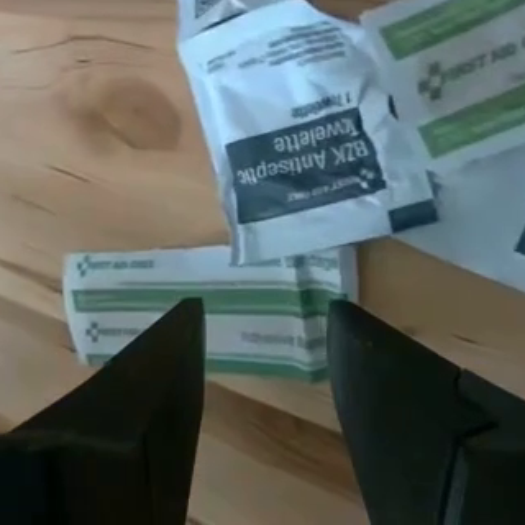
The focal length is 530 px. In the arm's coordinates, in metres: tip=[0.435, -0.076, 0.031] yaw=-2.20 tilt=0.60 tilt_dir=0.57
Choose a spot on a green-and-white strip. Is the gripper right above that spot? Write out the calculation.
Green-and-white strip: at (253, 322)
Spot straight below the gripper: (317, 305)
Offset right in the image ≈ -0.017 m
Offset up in the image ≈ -0.007 m
Image right, in the arm's axes = (cos(yaw), sin(yaw)) = (cos(-2.20), sin(-2.20)) = (-0.589, -0.808)
Image up, in the arm's axes = (-sin(yaw), cos(yaw)) = (0.808, -0.589)
Move = offset right × image right + offset up × image up = -0.017 × (-0.589, -0.808) + (-0.007) × (0.808, -0.589) = (0.004, 0.018) m
Goal = tip + move = (0.435, -0.076) + (0.004, 0.018) = (0.439, -0.058) m
Distance to move = √(0.004² + 0.018²) = 0.018 m
Lined up (within 0.02 m)? 0.018 < 0.02, so yes
